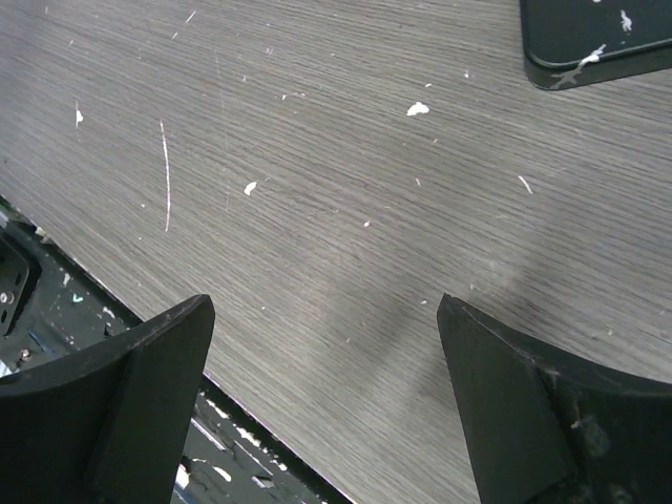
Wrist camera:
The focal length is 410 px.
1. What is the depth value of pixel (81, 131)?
Approximately 32.9 centimeters.
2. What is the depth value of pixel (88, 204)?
Approximately 31.7 centimeters.
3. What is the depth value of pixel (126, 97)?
Approximately 30.7 centimeters.
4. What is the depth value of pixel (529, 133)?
Approximately 18.4 centimeters.
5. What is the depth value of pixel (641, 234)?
Approximately 16.3 centimeters.
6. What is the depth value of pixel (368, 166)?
Approximately 21.7 centimeters.
